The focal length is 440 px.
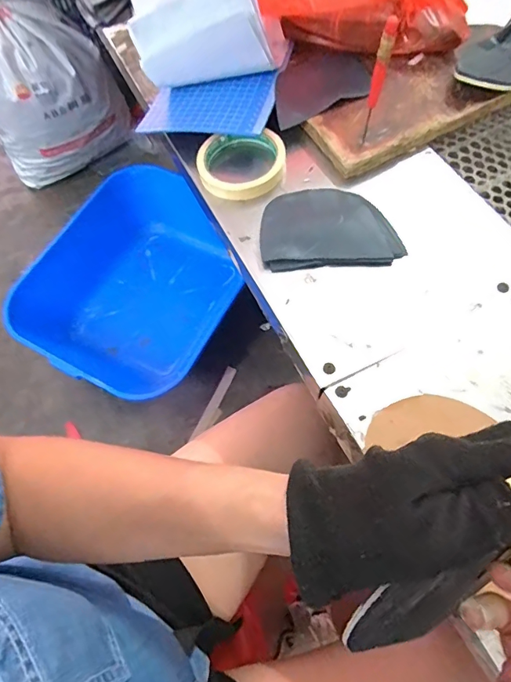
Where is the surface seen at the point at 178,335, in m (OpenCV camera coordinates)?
(-0.215, -0.014, 1.233)

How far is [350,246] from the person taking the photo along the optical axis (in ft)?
1.36

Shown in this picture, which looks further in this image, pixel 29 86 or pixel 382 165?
pixel 29 86

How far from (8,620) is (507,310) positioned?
39.8 cm

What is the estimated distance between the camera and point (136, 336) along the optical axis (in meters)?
1.24

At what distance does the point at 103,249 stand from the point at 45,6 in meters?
0.65

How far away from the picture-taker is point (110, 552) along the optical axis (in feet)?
0.86

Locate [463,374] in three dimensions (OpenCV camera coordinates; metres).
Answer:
(0.168, 0.027, 0.357)

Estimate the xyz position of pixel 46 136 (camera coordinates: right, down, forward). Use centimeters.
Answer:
(-62.4, -61.0, 132.3)

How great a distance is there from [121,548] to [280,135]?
0.42 m

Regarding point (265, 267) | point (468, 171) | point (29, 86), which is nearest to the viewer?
point (265, 267)

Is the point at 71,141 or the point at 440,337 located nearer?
the point at 440,337

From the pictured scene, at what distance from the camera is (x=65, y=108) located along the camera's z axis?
1252 millimetres

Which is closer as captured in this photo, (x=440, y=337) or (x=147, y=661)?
(x=147, y=661)

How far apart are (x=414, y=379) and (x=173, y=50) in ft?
1.38

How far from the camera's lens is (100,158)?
1.50 metres

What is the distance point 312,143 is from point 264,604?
1.900ft

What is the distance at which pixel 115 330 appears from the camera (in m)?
1.24

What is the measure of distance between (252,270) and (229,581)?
0.30m

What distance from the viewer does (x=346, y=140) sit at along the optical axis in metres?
0.46

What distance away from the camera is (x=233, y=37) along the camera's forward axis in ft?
1.49

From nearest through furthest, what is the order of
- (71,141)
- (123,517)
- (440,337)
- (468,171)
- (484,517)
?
(484,517)
(123,517)
(440,337)
(468,171)
(71,141)

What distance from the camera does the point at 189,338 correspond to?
1228 millimetres
